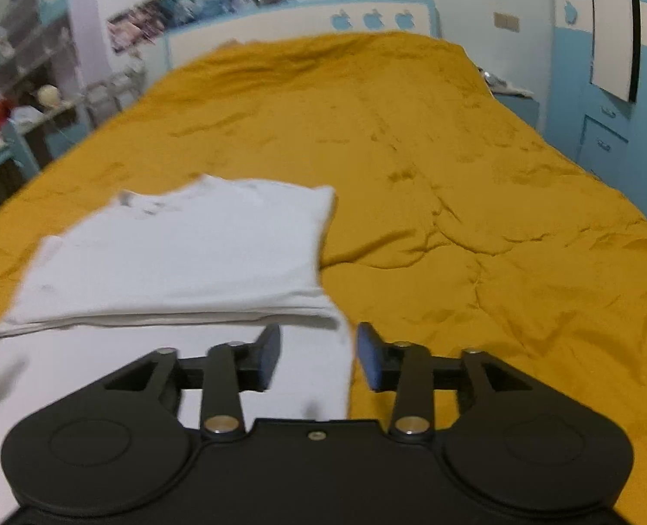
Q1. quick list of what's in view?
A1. A bed with a mustard yellow cover, a folded white garment, a headboard, light blue furniture, some pictures on the wall and the black gripper.

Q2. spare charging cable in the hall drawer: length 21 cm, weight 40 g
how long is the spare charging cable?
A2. The spare charging cable is 21 cm long.

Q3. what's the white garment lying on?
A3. It's lying on the yellow bed cover.

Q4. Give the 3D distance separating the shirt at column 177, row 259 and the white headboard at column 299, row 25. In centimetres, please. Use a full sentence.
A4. The direct distance between the shirt at column 177, row 259 and the white headboard at column 299, row 25 works out to 163.7 cm.

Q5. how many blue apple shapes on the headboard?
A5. Three apple shapes.

